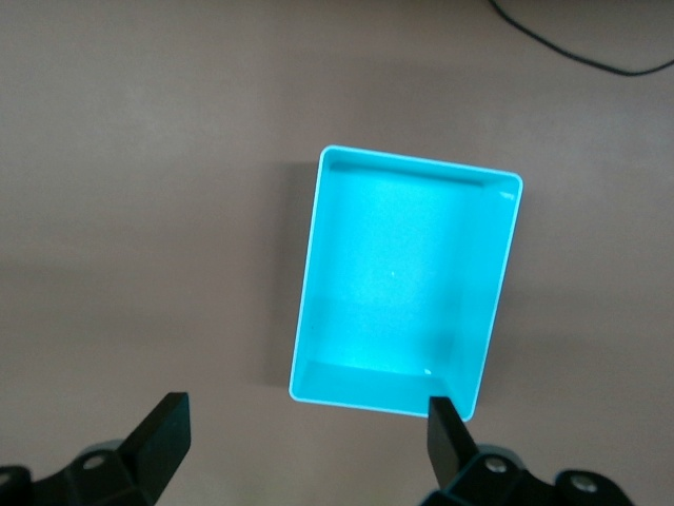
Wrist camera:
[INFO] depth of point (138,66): 0.55m.
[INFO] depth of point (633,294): 0.60m.
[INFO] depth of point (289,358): 0.62m.
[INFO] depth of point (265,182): 0.58m.
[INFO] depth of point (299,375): 0.55m.
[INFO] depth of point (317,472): 0.65m.
